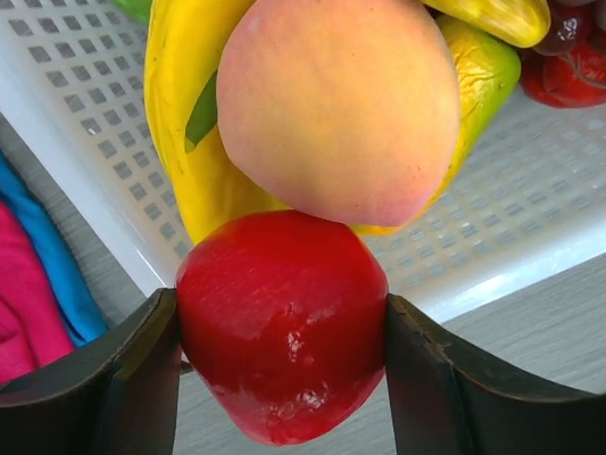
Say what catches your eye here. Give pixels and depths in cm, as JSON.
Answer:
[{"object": "red round fruit", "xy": [283, 323], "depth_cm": 11.7}]

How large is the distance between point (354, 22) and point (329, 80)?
1.5cm

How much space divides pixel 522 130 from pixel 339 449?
0.267m

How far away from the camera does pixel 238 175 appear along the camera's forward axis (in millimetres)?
165

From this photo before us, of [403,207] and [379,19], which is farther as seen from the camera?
[403,207]

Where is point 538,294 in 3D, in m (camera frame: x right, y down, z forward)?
(0.155, 0.044, 0.292)

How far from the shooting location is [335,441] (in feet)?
1.128

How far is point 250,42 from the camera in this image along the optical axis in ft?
0.391

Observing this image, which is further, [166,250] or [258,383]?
[166,250]

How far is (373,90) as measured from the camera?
0.112m

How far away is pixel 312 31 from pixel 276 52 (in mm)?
10

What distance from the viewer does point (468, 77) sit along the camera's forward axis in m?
0.171

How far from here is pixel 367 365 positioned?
8.5 cm

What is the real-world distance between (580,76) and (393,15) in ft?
0.340

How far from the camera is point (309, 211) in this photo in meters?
0.137

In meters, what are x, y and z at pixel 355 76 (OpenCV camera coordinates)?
(0.013, -0.037, 0.111)

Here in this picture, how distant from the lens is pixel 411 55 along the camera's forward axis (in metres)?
0.113
